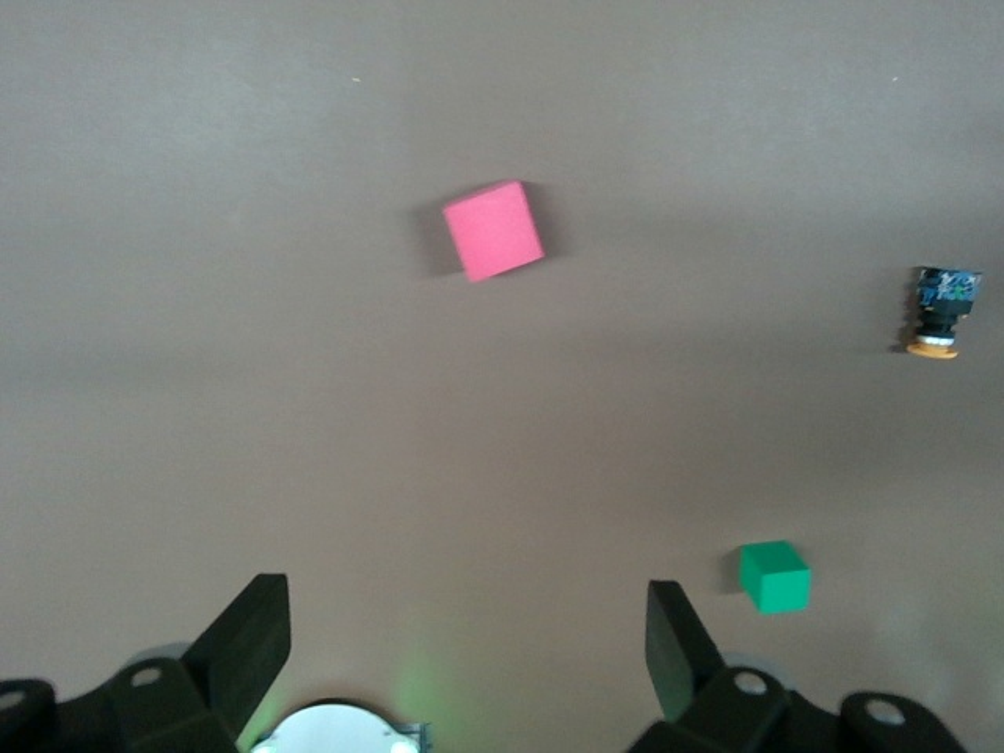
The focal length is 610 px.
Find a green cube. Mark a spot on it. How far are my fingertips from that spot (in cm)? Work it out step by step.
Where the fingertips would meet: at (468, 613), depth ≈ 16.4 cm
Green cube: at (775, 576), depth ≈ 59.9 cm
Forward = object depth - fingertip depth = 59.9 - 16.4 = 43.5 cm
Right of the fingertips ≈ 27.7 cm
Down from the fingertips ≈ 12.9 cm
Straight-line distance = √(forward² + right² + down²) = √(43.5² + 27.7² + 12.9²) = 53.2 cm
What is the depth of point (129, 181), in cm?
48.4
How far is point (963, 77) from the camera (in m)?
0.494
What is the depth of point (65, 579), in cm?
60.8
